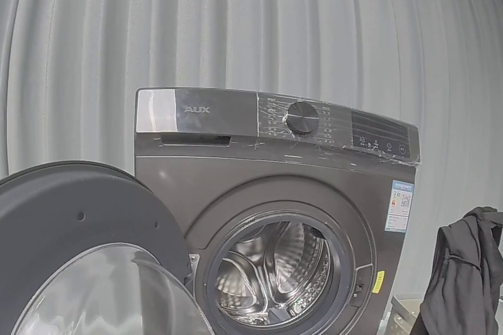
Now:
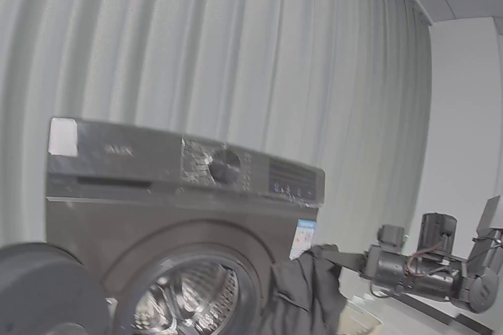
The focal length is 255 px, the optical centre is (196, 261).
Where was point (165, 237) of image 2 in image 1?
[247, 193]
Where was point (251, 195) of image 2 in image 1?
[334, 149]
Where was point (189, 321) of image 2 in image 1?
[282, 303]
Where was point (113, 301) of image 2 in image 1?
[195, 257]
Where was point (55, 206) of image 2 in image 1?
[142, 164]
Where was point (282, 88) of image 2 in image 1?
[371, 61]
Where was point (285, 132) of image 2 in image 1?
[382, 107]
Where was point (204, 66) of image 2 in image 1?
[286, 48]
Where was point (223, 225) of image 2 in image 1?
[307, 181]
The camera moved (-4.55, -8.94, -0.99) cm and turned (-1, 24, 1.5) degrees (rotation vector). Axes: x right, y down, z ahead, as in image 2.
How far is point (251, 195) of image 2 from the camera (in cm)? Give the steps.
Same point in image 1: (334, 149)
Lens distortion: too large to triangulate
Depth ~ 48.6 cm
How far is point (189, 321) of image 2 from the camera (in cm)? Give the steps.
Same point in image 1: (282, 303)
Lens distortion: small
Corrected for the turn = (282, 303) rotated by (1, -24, -1.5) degrees = (173, 296)
Disparity in y = 296 - 321 = -25 px
Pixels from centre = 296 - 261 = 35 px
Depth = (focal length * move down - pixels from centre * move ahead) / disparity = (255 * (-8.94) - 35 * (-0.99)) / (-25) = (-2279.7 - (-34.65)) / (-25) = -2245.05 / (-25) = 89.8 cm
